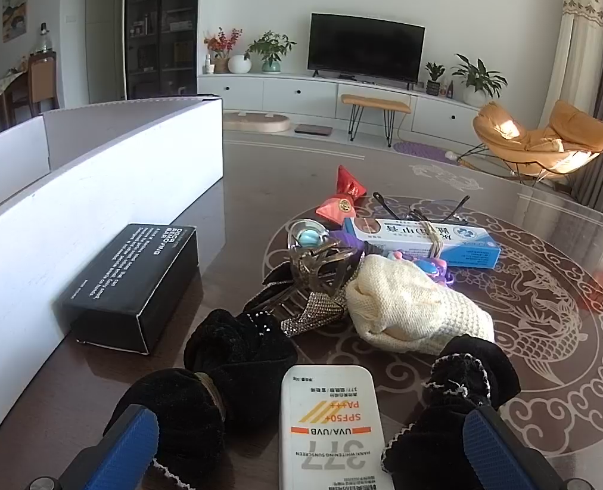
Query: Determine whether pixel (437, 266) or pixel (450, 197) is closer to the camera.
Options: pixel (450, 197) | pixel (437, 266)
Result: pixel (437, 266)
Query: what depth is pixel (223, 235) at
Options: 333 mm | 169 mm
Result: 333 mm
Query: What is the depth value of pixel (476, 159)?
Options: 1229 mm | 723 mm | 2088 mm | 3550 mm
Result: 2088 mm
